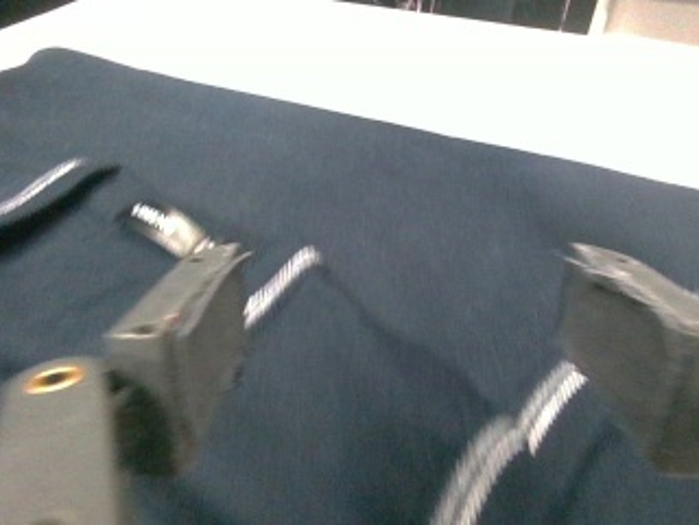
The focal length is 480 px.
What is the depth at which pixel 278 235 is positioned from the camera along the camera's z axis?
0.230m

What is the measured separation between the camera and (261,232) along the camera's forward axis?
0.232 meters

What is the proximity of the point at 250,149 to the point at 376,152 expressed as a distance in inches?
2.99

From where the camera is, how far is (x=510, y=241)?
0.207 meters

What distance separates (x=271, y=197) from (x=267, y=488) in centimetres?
14.8

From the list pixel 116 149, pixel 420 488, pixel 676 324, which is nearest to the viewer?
pixel 676 324

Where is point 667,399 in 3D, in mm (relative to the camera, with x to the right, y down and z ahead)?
(48, 20, 69)

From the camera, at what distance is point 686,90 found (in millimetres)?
313

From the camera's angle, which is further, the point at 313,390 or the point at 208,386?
the point at 313,390

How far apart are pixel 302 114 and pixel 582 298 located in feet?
0.798

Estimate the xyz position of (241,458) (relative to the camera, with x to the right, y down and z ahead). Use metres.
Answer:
(-0.035, 0.063, 0.153)

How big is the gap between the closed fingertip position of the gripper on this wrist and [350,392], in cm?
6.8

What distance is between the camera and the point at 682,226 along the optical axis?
0.671 ft

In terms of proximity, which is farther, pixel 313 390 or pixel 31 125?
pixel 31 125

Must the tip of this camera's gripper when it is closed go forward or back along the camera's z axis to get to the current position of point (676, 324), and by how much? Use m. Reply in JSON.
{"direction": "back", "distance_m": 0.045}

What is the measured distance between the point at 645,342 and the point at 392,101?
0.285 metres

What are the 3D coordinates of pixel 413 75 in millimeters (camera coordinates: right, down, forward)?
(49, -141, 357)

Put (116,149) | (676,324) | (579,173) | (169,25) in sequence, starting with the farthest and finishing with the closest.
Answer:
1. (169,25)
2. (116,149)
3. (579,173)
4. (676,324)

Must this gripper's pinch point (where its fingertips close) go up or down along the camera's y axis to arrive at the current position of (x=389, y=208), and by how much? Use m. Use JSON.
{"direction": "up", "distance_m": 0.033}

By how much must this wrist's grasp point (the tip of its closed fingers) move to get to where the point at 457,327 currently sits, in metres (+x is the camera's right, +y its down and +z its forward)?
(0.029, 0.018, 0.069)

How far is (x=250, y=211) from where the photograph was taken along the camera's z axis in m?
0.244

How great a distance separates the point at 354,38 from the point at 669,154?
269 millimetres

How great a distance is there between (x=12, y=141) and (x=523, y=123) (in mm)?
329

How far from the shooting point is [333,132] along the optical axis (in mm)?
283

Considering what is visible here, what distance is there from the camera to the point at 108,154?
0.964ft

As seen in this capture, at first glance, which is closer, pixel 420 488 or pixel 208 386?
pixel 208 386

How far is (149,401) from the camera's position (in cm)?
7.0
